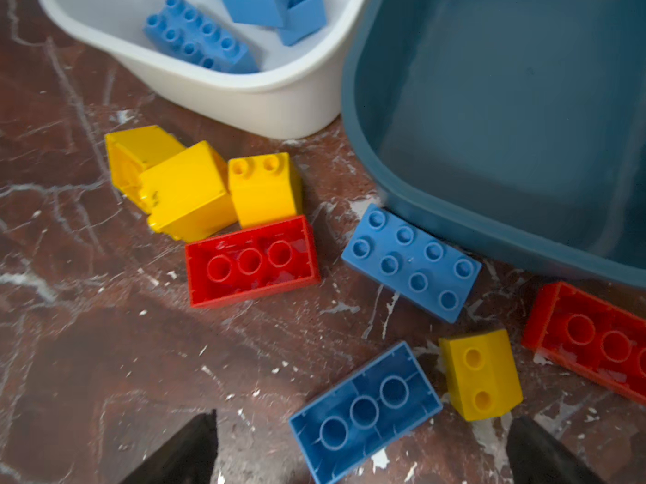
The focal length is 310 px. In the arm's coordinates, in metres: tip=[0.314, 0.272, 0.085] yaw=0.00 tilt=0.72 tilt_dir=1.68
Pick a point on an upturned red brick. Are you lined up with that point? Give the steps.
Upturned red brick: at (252, 259)
Spot straight below the gripper: (370, 396)
Offset right in the image ~ -0.062 m
Offset up in the image ~ 0.062 m
Image right, in the arm's axes = (cos(yaw), sin(yaw)) = (cos(0.00), sin(0.00)) = (1.000, 0.000)
Image up, in the arm's axes = (-sin(yaw), cos(yaw)) = (0.000, 1.000)
Move = offset right * image right + offset up * image up = -0.062 * (1.000, 0.000) + 0.062 * (0.000, 1.000) = (-0.062, 0.062) m
Target = tip + move = (0.314, 0.272) + (-0.062, 0.062) = (0.252, 0.334) m
Distance to move = sqrt((-0.062)**2 + 0.062**2) = 0.088 m
Lined up (within 0.02 m)? 0.088 >= 0.02, so no
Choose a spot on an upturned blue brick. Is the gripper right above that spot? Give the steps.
Upturned blue brick: at (365, 416)
Spot straight below the gripper: (370, 396)
Offset right in the image ~ -0.002 m
Offset up in the image ~ -0.008 m
Image right, in the arm's axes = (cos(yaw), sin(yaw)) = (cos(0.00), sin(0.00)) = (1.000, 0.000)
Image up, in the arm's axes = (-sin(yaw), cos(yaw)) = (0.000, 1.000)
Move = offset right * image right + offset up * image up = -0.002 * (1.000, 0.000) + (-0.008) * (0.000, 1.000) = (-0.002, -0.008) m
Target = tip + move = (0.314, 0.272) + (-0.002, -0.008) = (0.312, 0.264) m
Distance to move = sqrt((-0.002)**2 + (-0.008)**2) = 0.008 m
Lined up (within 0.02 m)? 0.008 < 0.02, so yes
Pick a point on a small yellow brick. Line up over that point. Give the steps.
Small yellow brick: at (483, 375)
Spot straight below the gripper: (370, 396)
Offset right in the image ~ 0.050 m
Offset up in the image ~ 0.011 m
Image right, in the arm's axes = (cos(yaw), sin(yaw)) = (cos(0.00), sin(0.00)) = (1.000, 0.000)
Image up, in the arm's axes = (-sin(yaw), cos(yaw)) = (0.000, 1.000)
Move = offset right * image right + offset up * image up = 0.050 * (1.000, 0.000) + 0.011 * (0.000, 1.000) = (0.050, 0.011) m
Target = tip + move = (0.314, 0.272) + (0.050, 0.011) = (0.364, 0.283) m
Distance to move = sqrt(0.050**2 + 0.011**2) = 0.051 m
Lined up before the move (within 0.02 m)? 0.051 >= 0.02, so no
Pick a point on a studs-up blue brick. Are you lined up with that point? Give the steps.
Studs-up blue brick: at (409, 262)
Spot straight below the gripper: (370, 396)
Offset right in the image ~ 0.020 m
Offset up in the image ~ 0.060 m
Image right, in the arm's axes = (cos(yaw), sin(yaw)) = (cos(0.00), sin(0.00)) = (1.000, 0.000)
Image up, in the arm's axes = (-sin(yaw), cos(yaw)) = (0.000, 1.000)
Move = offset right * image right + offset up * image up = 0.020 * (1.000, 0.000) + 0.060 * (0.000, 1.000) = (0.020, 0.060) m
Target = tip + move = (0.314, 0.272) + (0.020, 0.060) = (0.334, 0.332) m
Distance to move = sqrt(0.020**2 + 0.060**2) = 0.063 m
Lined up (within 0.02 m)? 0.063 >= 0.02, so no
